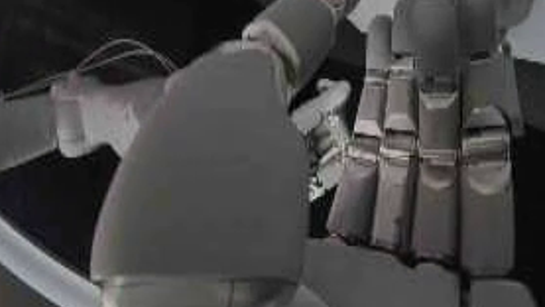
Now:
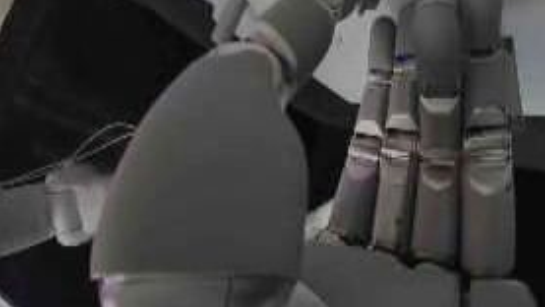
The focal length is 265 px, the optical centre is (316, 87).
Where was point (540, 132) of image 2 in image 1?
out of view
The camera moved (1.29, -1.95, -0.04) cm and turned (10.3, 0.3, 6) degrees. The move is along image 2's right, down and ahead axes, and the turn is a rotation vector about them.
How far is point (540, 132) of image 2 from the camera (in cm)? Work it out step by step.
In image 1: out of view, so can't triangulate
Depth by eye ≈ 17.3 cm
